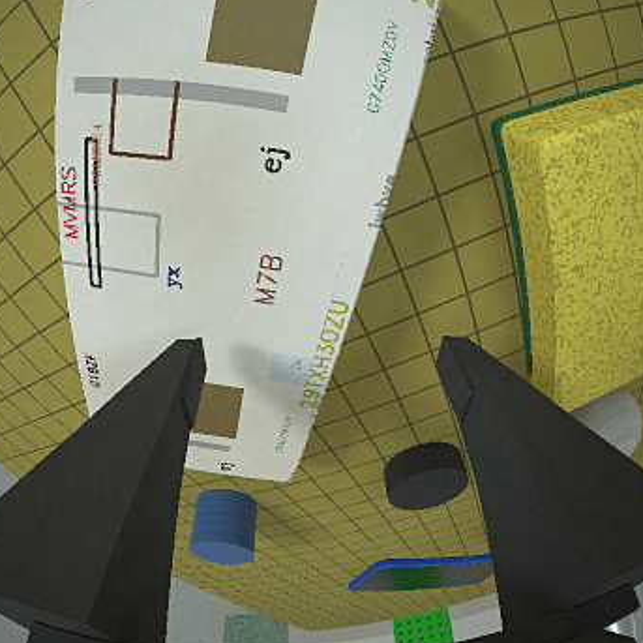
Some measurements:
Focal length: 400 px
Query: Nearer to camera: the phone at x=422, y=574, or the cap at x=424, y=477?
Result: the cap
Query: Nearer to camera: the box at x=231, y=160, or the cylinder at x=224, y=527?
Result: the box
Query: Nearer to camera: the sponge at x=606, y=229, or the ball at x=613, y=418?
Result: the sponge
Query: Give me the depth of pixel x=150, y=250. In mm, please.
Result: about 99 mm
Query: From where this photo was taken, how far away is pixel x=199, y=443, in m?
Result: about 0.148 m
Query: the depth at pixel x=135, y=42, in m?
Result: about 0.068 m
